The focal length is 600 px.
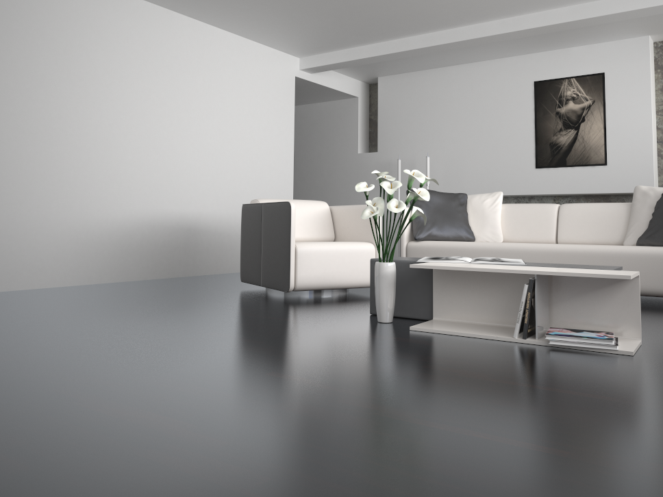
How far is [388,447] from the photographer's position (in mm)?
1437

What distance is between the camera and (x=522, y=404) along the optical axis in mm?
1782

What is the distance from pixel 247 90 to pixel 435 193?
2.46 meters

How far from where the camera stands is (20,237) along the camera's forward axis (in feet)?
14.5

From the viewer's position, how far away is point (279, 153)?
6800 millimetres

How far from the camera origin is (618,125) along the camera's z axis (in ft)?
20.6

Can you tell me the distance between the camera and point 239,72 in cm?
621

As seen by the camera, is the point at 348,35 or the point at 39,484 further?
the point at 348,35

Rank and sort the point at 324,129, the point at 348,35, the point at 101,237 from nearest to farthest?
the point at 101,237 < the point at 348,35 < the point at 324,129

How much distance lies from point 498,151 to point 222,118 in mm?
3242

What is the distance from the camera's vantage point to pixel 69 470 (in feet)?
4.20

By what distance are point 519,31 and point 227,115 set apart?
9.82 feet

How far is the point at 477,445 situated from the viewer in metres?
1.45

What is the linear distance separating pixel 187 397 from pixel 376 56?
5.35 metres

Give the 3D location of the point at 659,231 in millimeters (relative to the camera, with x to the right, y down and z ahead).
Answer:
(2288, -121, 4245)

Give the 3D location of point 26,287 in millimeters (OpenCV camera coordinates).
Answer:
(-2255, 282, 4498)

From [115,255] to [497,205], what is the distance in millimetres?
3275

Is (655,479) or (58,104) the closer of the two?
(655,479)

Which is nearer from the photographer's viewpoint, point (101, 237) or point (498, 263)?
point (498, 263)

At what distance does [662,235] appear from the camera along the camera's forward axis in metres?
4.21

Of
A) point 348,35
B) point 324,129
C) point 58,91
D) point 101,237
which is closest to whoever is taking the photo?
point 58,91

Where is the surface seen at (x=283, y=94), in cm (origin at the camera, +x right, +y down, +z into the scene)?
(-55, -178, 682)

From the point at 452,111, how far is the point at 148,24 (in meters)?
3.81
